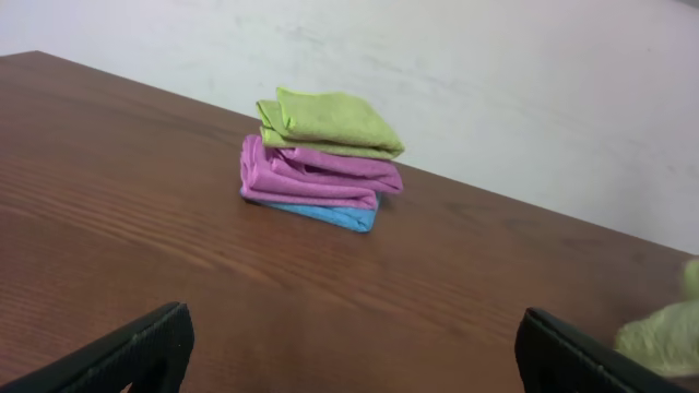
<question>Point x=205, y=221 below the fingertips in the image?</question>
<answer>No</answer>
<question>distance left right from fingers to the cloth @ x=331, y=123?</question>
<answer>Left by 2.3 cm</answer>
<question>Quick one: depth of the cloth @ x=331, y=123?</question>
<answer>Approx. 38.6 cm</answer>
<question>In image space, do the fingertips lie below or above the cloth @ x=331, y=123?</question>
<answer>Below</answer>
